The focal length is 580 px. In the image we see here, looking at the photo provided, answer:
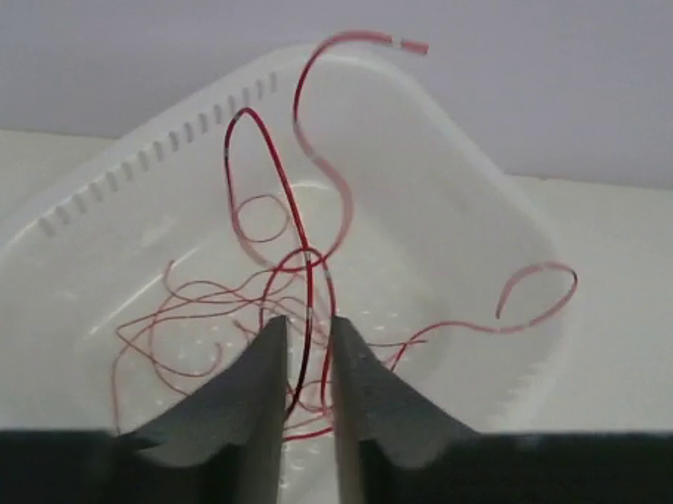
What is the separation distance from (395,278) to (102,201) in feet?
0.843

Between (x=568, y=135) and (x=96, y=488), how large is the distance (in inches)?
22.31

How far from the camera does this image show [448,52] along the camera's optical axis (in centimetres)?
42.7

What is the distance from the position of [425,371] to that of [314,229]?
0.153m

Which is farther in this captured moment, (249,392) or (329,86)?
(329,86)

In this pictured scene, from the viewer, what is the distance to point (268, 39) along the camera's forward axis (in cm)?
40.6

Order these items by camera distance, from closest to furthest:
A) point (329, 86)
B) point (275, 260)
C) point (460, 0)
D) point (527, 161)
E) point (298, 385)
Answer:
point (460, 0) → point (329, 86) → point (298, 385) → point (275, 260) → point (527, 161)

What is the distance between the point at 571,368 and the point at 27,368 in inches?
17.14

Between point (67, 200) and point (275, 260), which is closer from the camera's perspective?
point (67, 200)

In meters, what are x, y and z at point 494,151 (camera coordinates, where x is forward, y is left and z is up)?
(0.562, -0.146, 0.095)

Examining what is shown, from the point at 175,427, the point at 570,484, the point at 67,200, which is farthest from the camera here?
the point at 67,200

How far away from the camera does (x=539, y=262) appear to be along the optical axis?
1.355 feet

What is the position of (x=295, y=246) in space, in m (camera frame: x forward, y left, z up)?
(0.502, 0.039, 0.005)

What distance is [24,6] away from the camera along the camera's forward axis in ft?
1.213

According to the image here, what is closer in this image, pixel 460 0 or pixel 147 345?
pixel 460 0

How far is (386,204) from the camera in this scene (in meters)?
0.516

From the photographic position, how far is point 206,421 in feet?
0.266

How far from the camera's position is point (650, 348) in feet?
1.806

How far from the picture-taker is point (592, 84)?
468 millimetres

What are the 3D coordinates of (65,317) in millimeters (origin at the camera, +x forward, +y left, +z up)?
(386, 186, -44)

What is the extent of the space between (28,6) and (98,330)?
231 millimetres

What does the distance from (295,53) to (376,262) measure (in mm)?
195

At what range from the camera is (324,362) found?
0.474 meters
